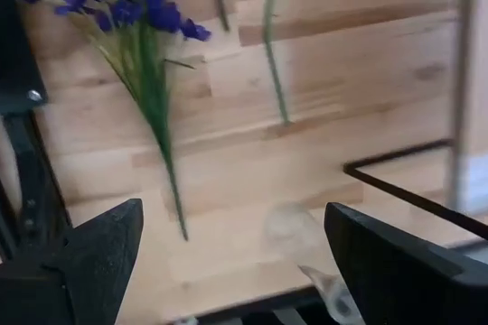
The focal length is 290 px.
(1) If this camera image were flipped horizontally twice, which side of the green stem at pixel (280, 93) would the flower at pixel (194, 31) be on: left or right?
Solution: Left
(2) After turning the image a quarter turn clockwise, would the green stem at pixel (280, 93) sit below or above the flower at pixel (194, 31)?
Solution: Below
